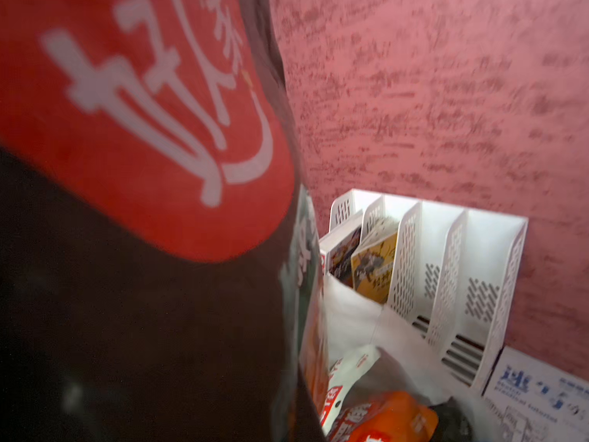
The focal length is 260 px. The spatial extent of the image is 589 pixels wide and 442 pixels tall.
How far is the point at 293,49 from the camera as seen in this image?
616 mm

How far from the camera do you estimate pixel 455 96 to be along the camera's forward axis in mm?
431

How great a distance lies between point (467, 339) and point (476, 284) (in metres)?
0.123

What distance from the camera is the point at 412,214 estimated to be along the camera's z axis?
52.5cm

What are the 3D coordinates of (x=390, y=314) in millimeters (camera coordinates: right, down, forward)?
(110, 100, 309)

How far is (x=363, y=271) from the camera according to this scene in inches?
20.14

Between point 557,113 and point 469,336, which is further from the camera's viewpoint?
point 469,336

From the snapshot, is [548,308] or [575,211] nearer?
[575,211]

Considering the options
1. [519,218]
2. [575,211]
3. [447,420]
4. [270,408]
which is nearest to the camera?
[270,408]

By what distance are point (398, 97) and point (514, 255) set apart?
0.304m

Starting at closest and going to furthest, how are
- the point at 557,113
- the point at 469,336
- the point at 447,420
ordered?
the point at 447,420
the point at 557,113
the point at 469,336

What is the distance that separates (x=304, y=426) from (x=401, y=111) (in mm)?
531

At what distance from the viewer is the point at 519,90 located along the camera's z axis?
1.237 feet

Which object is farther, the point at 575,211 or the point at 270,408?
the point at 575,211

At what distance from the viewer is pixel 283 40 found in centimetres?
62.7

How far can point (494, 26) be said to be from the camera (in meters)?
0.369

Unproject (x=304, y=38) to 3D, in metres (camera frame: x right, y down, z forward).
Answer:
(0.021, -0.380, 0.583)

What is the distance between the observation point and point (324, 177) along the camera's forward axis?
70.7 cm

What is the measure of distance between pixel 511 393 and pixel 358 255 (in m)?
0.323

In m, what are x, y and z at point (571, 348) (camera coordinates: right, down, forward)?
(0.450, 0.194, 0.460)

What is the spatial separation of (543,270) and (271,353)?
0.547 metres

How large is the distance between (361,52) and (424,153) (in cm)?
21.4

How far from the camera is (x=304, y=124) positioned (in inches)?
26.81
